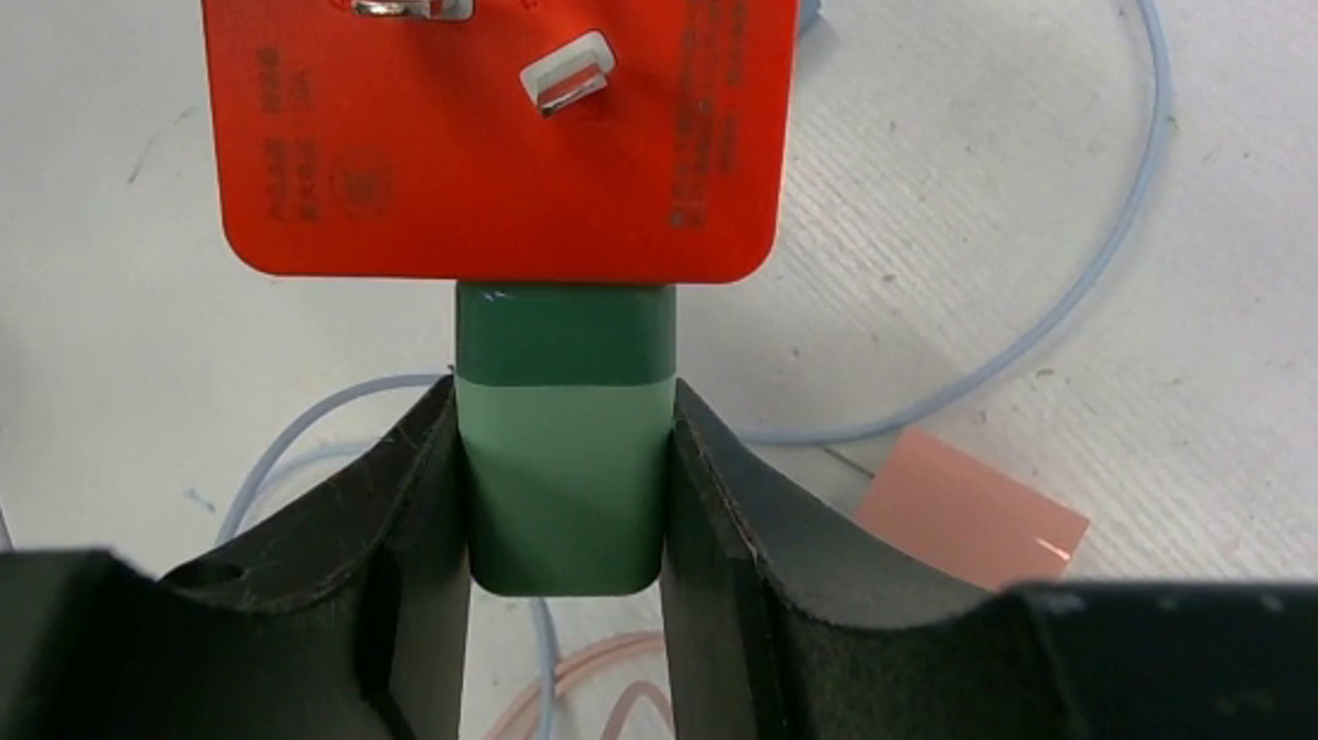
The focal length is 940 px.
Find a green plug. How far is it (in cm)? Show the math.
Position in the image: (564, 368)
Edge pixels: (464, 440), (667, 440)
Size in the image = 667 - 464 = 203 px
True size ≈ 2.5 cm
Depth = focal length · true size / size in the image = 940 · 2.5 / 203 = 11.6 cm
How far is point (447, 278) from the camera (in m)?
0.10
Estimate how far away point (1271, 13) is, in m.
0.23
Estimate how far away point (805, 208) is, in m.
0.26
